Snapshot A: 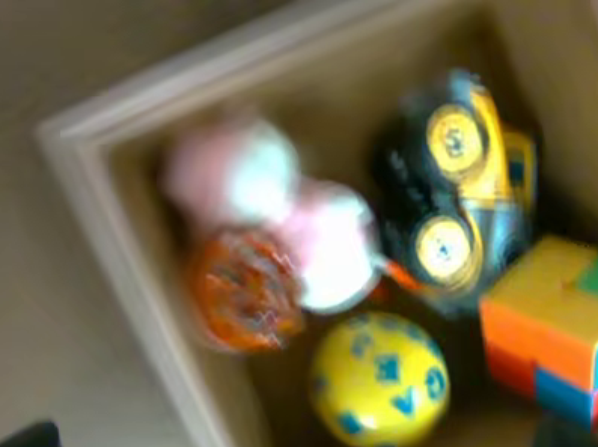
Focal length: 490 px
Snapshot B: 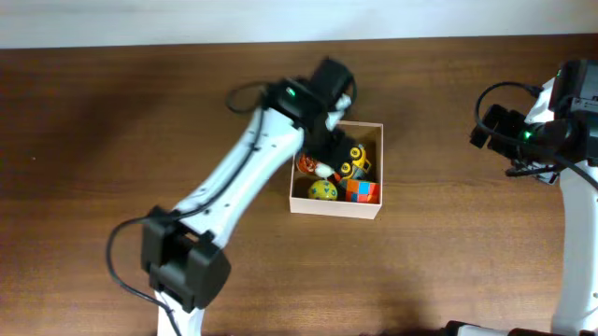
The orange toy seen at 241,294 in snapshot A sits 20.6cm from the camera.
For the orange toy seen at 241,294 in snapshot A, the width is 4.6cm.
